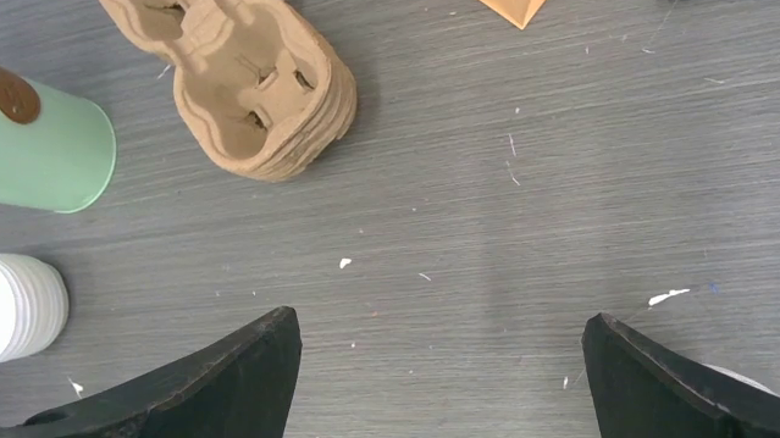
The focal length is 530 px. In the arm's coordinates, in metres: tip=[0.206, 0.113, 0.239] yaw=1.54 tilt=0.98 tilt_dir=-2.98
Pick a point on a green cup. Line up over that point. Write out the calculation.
Green cup: at (28, 139)
Going straight down, the gripper lands at: (534, 313)
Gap right in the picture ≈ -0.363 m
Gap up in the picture ≈ 0.128 m
Picture right, in the arm's axes = (cos(yaw), sin(yaw)) = (cos(1.54), sin(1.54)) = (0.031, 1.000)
Picture up, in the arm's axes = (-sin(yaw), cos(yaw)) = (-1.000, 0.031)
Move = gap right · picture right + gap up · picture up = -0.363 · (0.031, 1.000) + 0.128 · (-1.000, 0.031) = (-0.139, -0.359) m
Target = tip + move = (0.206, 0.113) + (-0.139, -0.359) = (0.067, -0.246) m
Distance to move = √((-0.139)² + (-0.359)²) = 0.385 m
Lined up before moving (within 0.02 m)? 0.385 ≥ 0.02, so no
